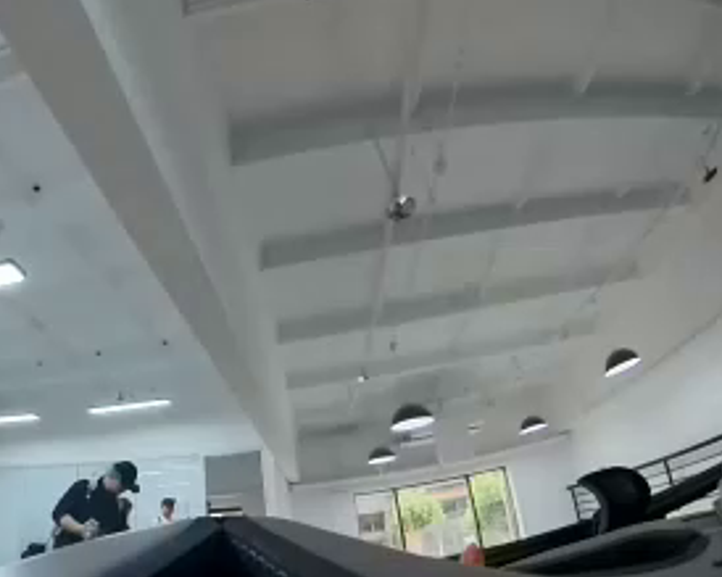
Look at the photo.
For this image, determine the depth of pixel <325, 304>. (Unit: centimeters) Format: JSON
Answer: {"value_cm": 503}
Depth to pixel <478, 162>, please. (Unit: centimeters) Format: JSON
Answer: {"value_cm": 372}
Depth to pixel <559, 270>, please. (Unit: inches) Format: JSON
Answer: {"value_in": 228}
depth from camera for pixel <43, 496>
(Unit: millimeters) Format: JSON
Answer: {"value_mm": 4321}
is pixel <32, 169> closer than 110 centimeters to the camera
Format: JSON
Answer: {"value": false}
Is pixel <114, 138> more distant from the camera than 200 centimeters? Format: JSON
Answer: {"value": false}
